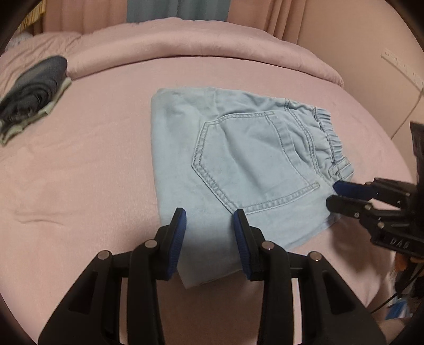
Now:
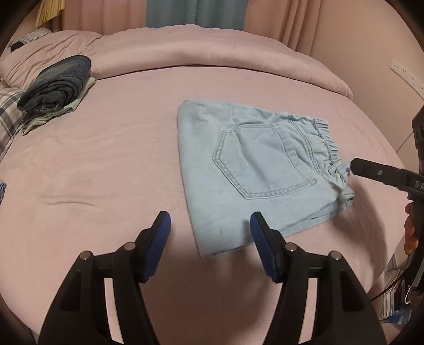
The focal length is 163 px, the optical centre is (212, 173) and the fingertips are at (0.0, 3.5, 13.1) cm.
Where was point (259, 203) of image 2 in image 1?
[253, 219]
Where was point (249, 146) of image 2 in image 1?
[238, 142]
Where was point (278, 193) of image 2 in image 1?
[275, 203]
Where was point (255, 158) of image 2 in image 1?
[245, 158]
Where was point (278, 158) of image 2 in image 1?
[274, 156]
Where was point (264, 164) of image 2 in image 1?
[257, 166]
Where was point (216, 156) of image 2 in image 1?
[195, 160]
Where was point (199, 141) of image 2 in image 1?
[175, 140]
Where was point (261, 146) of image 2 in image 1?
[252, 141]
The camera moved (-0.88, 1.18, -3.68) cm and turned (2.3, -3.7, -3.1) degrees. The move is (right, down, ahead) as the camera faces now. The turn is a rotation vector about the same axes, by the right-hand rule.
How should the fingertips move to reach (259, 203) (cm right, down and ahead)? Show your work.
Match in image 1: (253, 219)
Lens distortion: small
With the camera's turn undone = (253, 219) rotated by (-2.3, 3.7, 3.1) degrees = (262, 230)
Parallax in y = 230 - 203 = 27 px
Pixels from centre = 230 - 173 = 57 px
Depth = (focal length × move down - pixels from centre × move ahead) / parallax = (163 × 1.18 - 57 × (-3.68)) / 27 = (192.34 - (-209.76)) / 27 = 402.1 / 27 = 14.9 cm
Right of the camera ≈ 4.5 cm
Down from the camera ≈ 2.8 cm
Offset = (right, down, depth) - fingertips = (4.5, 2.8, 14.9) - (0.0, 3.5, 13.1) = (4.5, -0.7, 1.8) cm
Would closing now pinch that exact spot? no
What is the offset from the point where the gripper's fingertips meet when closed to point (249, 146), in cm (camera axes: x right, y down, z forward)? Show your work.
Match in image 1: (238, 142)
Lens distortion: small
With the camera's turn undone = (238, 142) rotated by (-2.3, 3.7, 3.1) degrees = (250, 150)
Parallax in y = 150 - 146 = 4 px, too small to triangulate
Depth ≈ 18.9 cm
Right of the camera = (x - centre x) × depth / focal length = (249 - 212) × 18.9 / 163 = 4.3 cm
Down from the camera = (y - centre y) × depth / focal length = (146 - 173) × 18.9 / 163 = -3.1 cm
Offset = (right, down, depth) - fingertips = (4.3, -3.1, 18.9) - (0.0, 3.5, 13.1) = (4.3, -6.6, 5.8) cm
Would closing now pinch that exact spot? no
